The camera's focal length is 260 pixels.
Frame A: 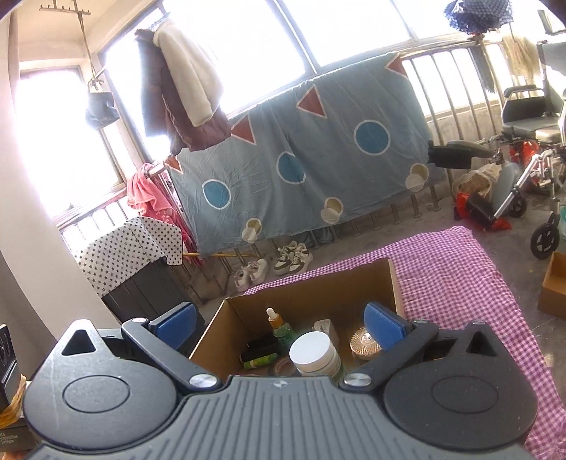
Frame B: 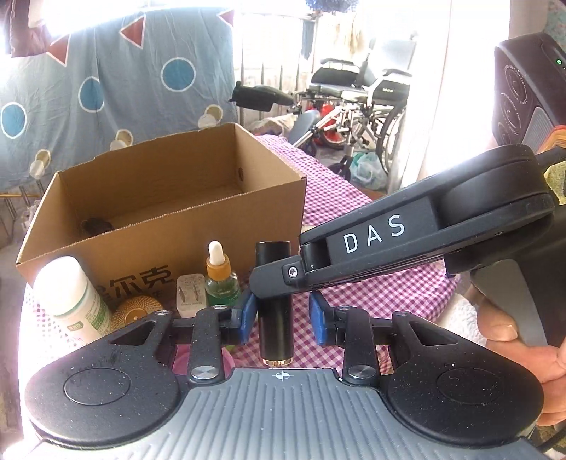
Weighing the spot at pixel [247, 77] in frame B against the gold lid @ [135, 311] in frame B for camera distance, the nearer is the gold lid @ [135, 311] in frame B.
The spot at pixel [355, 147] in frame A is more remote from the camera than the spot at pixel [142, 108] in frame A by 0.46 m.
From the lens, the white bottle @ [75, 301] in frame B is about 0.15 m away.
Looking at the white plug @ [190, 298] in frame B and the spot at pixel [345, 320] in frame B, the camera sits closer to the spot at pixel [345, 320] in frame B.
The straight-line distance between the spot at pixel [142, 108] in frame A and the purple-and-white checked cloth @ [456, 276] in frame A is 1.23 m.
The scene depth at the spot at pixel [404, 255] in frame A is 0.50 m.
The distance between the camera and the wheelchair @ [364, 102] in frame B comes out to 1.09 m.
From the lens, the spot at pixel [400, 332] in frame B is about 0.08 m away.
